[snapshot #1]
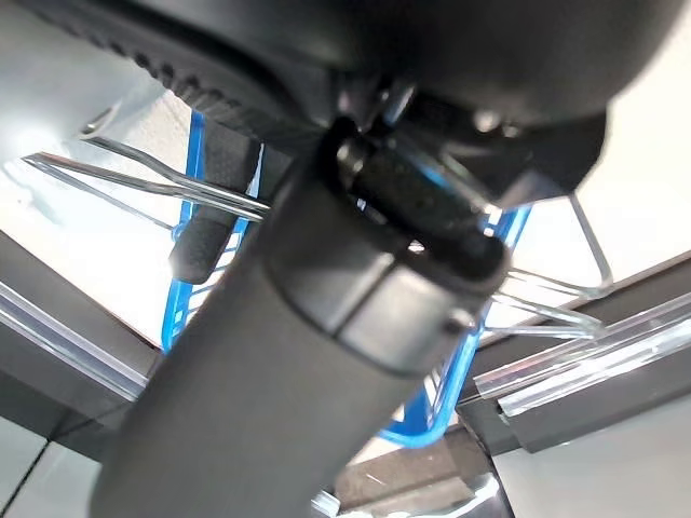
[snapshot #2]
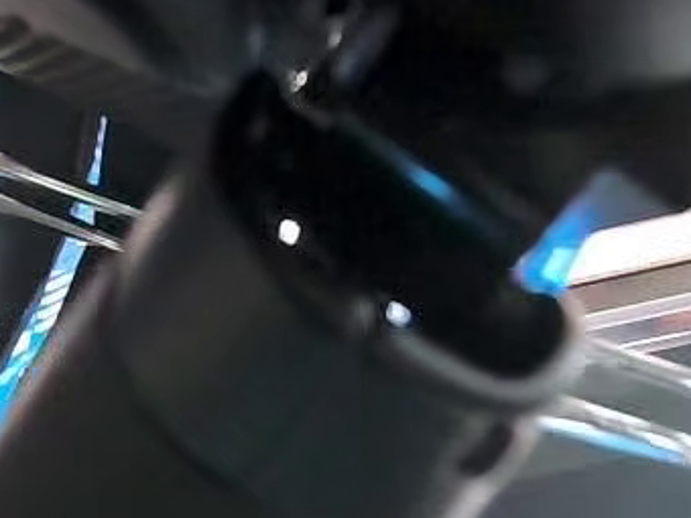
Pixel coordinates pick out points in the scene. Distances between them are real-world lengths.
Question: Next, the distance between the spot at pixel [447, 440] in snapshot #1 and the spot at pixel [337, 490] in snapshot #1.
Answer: about 0.426 metres

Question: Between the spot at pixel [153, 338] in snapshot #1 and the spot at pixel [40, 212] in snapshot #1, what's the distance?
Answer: about 0.319 metres

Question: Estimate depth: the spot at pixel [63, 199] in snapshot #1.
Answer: about 0.527 metres

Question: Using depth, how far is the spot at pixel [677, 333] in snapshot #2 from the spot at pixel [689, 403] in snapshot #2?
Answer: about 0.068 metres

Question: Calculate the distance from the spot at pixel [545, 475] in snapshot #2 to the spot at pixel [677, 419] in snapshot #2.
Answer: about 0.132 metres

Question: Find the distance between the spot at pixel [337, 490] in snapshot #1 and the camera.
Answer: about 1.143 metres

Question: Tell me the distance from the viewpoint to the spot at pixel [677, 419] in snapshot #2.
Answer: about 0.621 metres

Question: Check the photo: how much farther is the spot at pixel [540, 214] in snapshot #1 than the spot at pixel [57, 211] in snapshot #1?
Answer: about 0.085 metres

